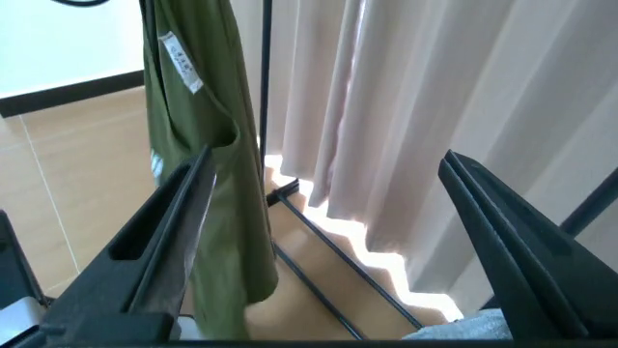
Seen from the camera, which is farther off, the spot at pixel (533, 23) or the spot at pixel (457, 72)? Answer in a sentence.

Of the two, the spot at pixel (533, 23) and the spot at pixel (457, 72), the farther is the spot at pixel (457, 72).

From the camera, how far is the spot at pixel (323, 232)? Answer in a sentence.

From the lens, the spot at pixel (323, 232) is about 105.3cm away.

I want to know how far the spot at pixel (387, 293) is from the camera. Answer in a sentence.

The distance from the camera to the spot at pixel (387, 293) is 91.2cm.

